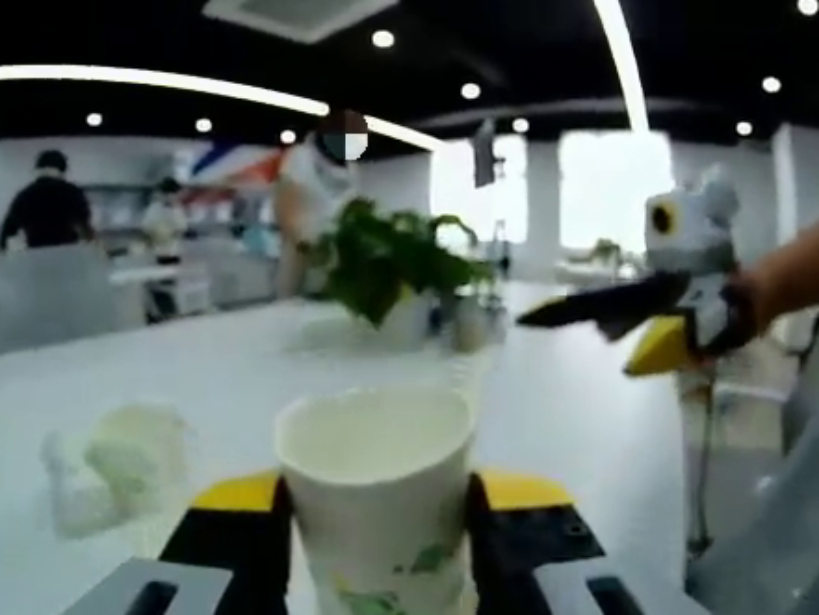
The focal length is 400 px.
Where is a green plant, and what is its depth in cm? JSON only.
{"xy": [379, 257], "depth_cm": 70.9}
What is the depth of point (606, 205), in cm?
459.5
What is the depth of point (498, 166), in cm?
193.7
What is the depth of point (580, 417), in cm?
46.8
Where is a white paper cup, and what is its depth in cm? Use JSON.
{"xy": [376, 457], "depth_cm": 9.0}
